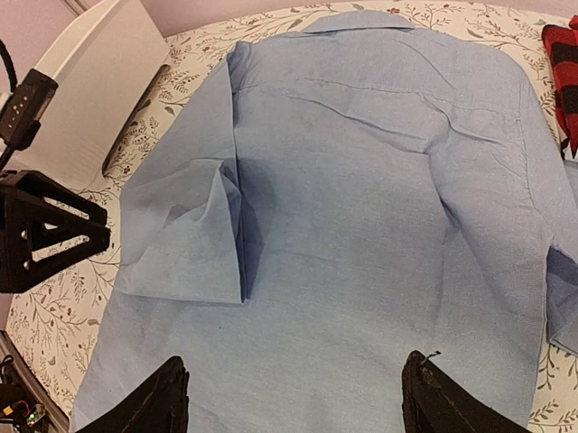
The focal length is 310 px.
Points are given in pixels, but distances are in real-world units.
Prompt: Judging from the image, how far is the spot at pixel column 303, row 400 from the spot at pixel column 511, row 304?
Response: 16.9cm

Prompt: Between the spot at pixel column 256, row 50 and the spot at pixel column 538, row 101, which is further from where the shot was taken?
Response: the spot at pixel column 256, row 50

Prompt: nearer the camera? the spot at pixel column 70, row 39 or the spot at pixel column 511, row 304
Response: the spot at pixel column 511, row 304

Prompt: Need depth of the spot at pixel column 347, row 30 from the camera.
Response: 33.1cm

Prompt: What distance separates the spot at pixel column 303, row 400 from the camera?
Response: 21.1cm

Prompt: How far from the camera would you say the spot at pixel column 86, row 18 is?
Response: 44.3cm

